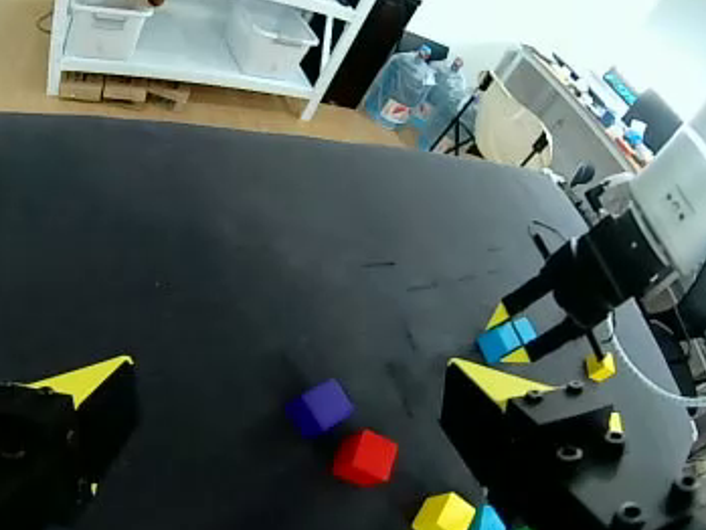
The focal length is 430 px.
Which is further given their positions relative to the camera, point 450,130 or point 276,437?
point 450,130

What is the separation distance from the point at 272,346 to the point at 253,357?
18 millimetres

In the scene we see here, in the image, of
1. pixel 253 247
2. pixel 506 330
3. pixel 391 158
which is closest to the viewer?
pixel 253 247

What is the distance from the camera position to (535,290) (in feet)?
1.278

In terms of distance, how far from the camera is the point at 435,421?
1.150 ft

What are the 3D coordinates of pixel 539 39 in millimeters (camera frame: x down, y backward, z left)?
(-1547, -2557, -1411)

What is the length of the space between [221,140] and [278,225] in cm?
11.6

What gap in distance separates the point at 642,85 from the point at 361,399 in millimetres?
3134

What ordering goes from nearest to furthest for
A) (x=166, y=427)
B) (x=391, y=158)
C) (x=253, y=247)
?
1. (x=166, y=427)
2. (x=253, y=247)
3. (x=391, y=158)

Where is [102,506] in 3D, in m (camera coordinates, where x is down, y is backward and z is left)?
(0.149, -0.188, 0.137)

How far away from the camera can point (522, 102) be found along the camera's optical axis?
2.918 meters

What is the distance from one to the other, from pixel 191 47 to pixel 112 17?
420mm

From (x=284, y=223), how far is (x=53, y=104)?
1.367m

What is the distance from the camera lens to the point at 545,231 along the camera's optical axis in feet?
2.266

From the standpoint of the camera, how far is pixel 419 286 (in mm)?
440

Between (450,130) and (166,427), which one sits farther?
(450,130)

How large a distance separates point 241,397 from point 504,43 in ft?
9.684

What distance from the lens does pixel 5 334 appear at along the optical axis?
8.06 inches

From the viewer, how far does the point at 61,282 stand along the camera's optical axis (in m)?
0.247

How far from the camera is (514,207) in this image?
2.236 ft

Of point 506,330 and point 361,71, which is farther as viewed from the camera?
point 361,71

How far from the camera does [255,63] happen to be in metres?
1.531

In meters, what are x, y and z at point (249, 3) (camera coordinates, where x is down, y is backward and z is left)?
(-1.088, -1.495, 0.405)
